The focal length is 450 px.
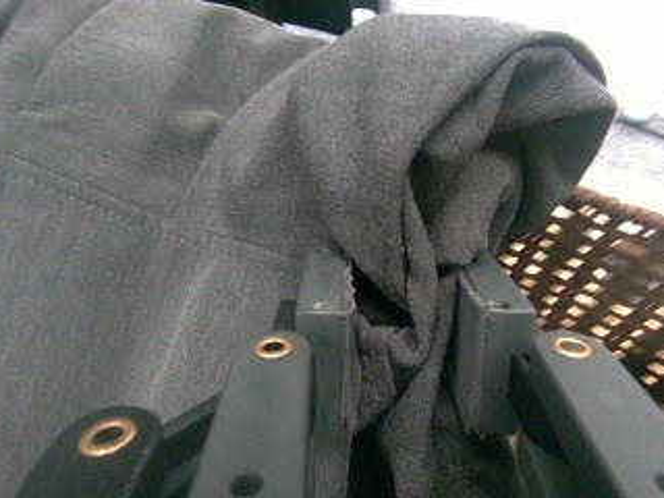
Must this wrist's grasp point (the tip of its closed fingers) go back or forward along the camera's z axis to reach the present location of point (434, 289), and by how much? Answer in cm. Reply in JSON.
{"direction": "back", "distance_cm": 3.0}

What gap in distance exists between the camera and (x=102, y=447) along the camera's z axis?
0.055m

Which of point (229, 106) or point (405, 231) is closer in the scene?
point (405, 231)

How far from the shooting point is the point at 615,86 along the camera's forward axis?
1.377 m

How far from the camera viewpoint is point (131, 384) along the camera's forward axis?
0.119m

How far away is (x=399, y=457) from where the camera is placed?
0.081 meters

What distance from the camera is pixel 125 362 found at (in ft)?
0.405

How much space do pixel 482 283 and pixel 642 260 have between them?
14.4 centimetres

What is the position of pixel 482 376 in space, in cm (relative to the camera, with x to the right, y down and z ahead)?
(2.5, 2.1, 7.4)

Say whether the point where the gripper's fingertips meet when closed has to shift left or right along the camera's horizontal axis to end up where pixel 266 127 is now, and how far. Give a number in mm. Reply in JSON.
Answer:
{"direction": "left", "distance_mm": 31}

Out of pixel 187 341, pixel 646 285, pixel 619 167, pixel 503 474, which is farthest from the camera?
pixel 619 167

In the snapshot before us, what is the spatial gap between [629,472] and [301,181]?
0.083 metres

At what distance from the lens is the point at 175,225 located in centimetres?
12.9

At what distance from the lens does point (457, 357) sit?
8.3 cm

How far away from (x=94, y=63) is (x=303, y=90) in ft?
0.288

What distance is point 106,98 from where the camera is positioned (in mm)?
142

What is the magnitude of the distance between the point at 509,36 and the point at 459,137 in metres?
0.020

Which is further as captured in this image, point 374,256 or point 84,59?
point 84,59

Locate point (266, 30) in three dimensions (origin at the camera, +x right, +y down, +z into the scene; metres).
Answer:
(-0.023, -0.077, 0.160)

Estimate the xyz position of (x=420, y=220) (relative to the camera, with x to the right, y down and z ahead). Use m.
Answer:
(0.016, -0.005, 0.082)

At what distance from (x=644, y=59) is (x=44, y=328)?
1.858m

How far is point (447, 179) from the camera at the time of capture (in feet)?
0.282

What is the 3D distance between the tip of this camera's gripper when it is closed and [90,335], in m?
0.085

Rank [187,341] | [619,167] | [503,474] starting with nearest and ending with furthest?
[503,474]
[187,341]
[619,167]

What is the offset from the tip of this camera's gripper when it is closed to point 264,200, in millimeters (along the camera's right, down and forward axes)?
(-31, -19, 2)

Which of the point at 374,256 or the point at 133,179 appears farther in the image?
the point at 133,179

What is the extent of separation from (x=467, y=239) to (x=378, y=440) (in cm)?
4.2
